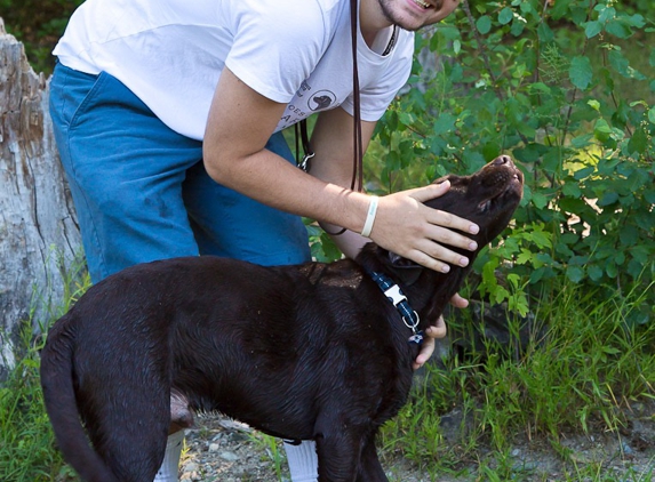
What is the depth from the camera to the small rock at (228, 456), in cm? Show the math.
Edge pixels: (220, 453), (238, 459)
Physical span across the view ~ 7.0 cm
Span in pixels = sqrt((238 - 220)**2 + (459 - 453)**2) = 19 px
Focal length ~ 960 px
Distance = focal length * physical span / span in pixels = 960 * 7.0 / 19 = 353.7 cm
